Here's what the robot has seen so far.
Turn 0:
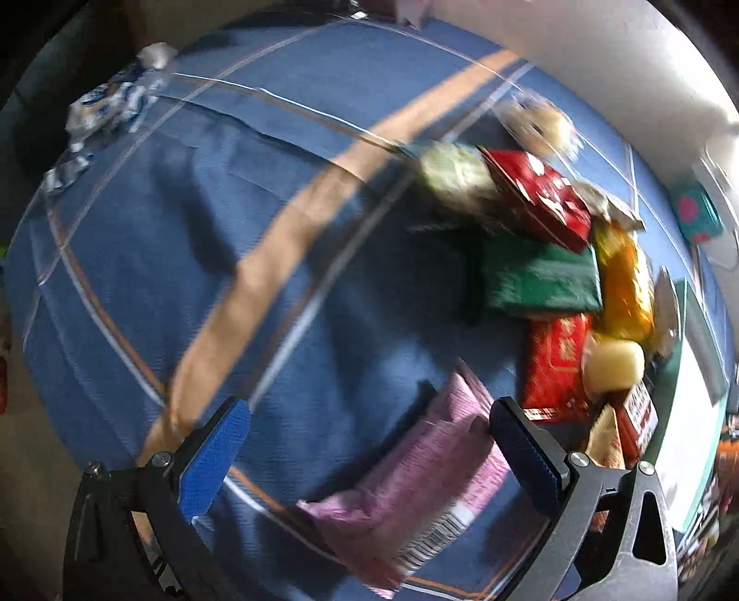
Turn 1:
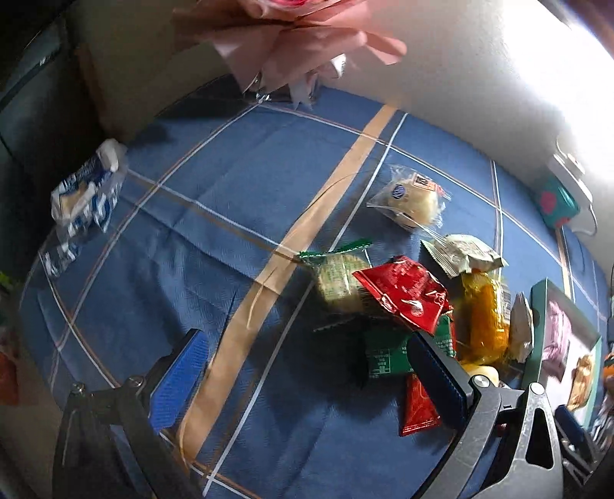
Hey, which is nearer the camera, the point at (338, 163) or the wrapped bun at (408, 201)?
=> The wrapped bun at (408, 201).
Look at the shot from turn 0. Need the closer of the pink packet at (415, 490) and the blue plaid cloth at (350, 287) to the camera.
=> The pink packet.
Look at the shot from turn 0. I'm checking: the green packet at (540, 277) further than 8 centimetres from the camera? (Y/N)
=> Y.
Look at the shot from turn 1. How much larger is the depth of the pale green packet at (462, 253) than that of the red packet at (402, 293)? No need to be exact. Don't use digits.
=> Four centimetres.
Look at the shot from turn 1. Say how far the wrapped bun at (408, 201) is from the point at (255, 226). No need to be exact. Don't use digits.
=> Fifteen centimetres.
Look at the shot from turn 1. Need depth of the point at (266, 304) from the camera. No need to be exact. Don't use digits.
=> Twenty centimetres.
